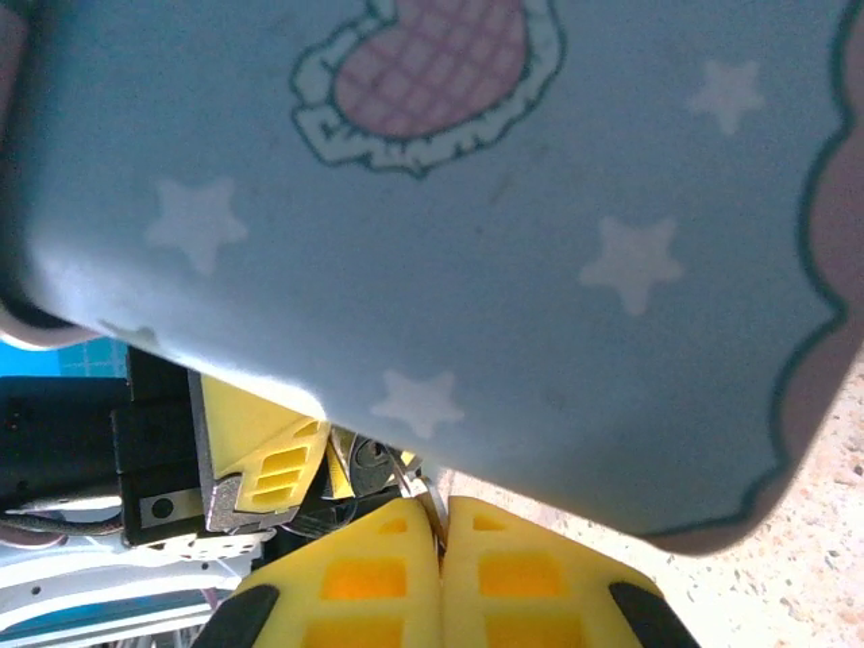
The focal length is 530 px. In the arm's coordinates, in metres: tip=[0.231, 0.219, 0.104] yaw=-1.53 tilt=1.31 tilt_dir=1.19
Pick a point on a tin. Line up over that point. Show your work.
Tin: pixel (473, 243)
Going straight down, the gripper lands at: (841, 470)
Error right in the image ≈ 0.044 m (measured parallel to the ground, though from here the point appears left of the landing spot)
Error up in the image ≈ 0.044 m
Image right, in the arm's axes = (cos(yaw), sin(yaw)) = (cos(-1.53), sin(-1.53)) = (0.041, -0.999)
Image up, in the arm's axes = (-sin(yaw), cos(yaw)) = (0.999, 0.041)
Move = error right · image right + error up · image up = 0.044 · (0.041, -0.999) + 0.044 · (0.999, 0.041) = (0.046, -0.042) m
New position = tip + move = (0.231, 0.219) + (0.046, -0.042) = (0.277, 0.177) m
Distance to move = √(0.046² + (-0.042)²) = 0.062 m
Lined up before the move (within 0.02 m)? 0.062 ≥ 0.02, so no
